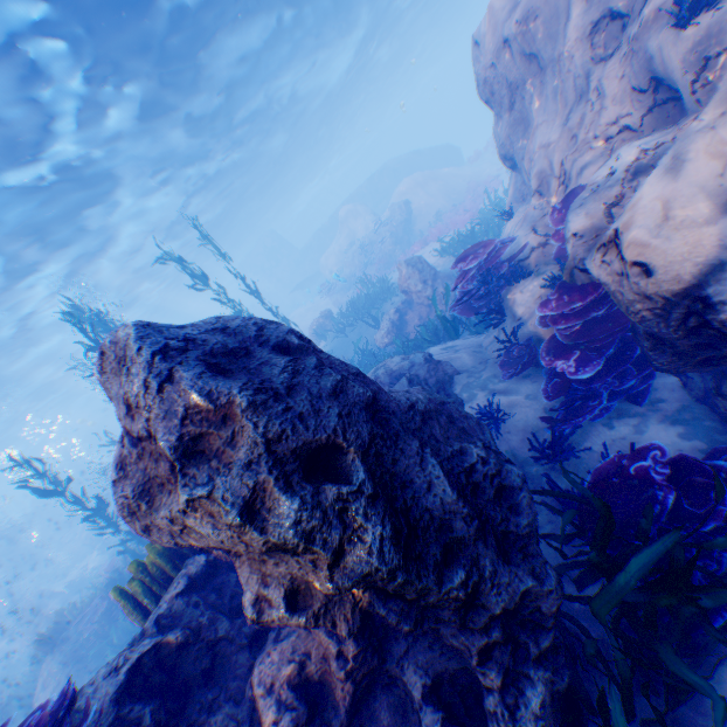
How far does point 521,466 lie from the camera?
5.03m

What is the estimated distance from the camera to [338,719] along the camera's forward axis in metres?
3.00

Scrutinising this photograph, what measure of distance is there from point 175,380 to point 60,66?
44.4 feet

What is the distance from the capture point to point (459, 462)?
3.16m

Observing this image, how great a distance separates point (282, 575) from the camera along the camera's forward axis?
2613mm

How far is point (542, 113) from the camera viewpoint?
7298mm

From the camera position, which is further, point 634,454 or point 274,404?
point 634,454

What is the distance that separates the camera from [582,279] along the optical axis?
4.77 metres

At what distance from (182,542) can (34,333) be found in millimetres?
27893

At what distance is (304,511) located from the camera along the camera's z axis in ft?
7.59

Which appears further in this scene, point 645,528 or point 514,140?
point 514,140

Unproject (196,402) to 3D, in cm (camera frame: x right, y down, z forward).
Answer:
(-114, 27, 257)

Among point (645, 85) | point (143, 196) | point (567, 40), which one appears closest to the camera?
point (645, 85)

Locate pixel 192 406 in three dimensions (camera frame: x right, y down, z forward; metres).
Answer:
(-1.17, 0.29, 2.58)

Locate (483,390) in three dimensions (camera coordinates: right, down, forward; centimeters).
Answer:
(200, 46, 621)

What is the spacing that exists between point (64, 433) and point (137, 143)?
220ft

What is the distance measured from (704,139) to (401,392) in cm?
363

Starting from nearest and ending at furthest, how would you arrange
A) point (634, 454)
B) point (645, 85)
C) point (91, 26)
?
point (634, 454)
point (645, 85)
point (91, 26)

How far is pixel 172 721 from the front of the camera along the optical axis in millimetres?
3120

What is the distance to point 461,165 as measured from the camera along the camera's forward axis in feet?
125

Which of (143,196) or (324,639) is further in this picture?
(143,196)

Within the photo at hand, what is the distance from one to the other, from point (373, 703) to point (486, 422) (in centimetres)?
368

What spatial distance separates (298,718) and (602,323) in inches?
205
